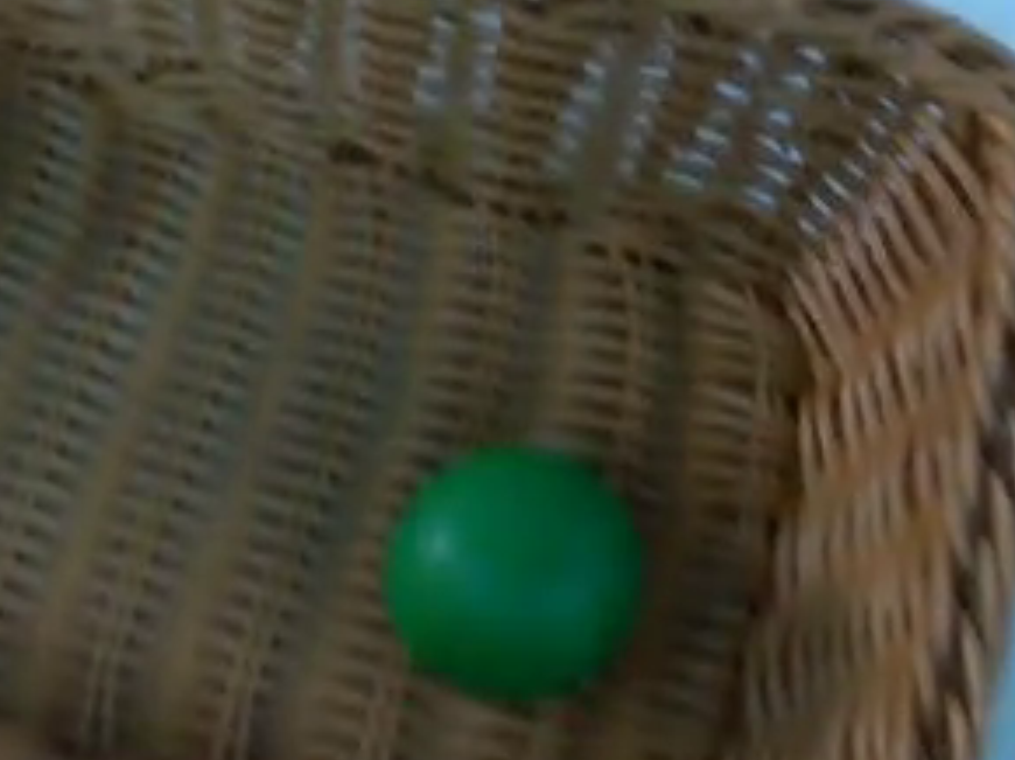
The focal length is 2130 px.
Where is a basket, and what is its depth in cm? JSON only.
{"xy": [355, 180], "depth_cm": 42.5}
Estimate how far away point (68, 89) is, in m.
0.431
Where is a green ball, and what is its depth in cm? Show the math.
Pixel: (519, 565)
Edge pixels: (386, 576), (642, 576)
Size in pixels = 642 - 386 = 256 px
True size ≈ 4.4 cm
Depth = focal length * true size / size in pixels = 2130 * 4.4 / 256 = 36.6 cm
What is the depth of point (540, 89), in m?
0.400
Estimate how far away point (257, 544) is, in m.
0.401
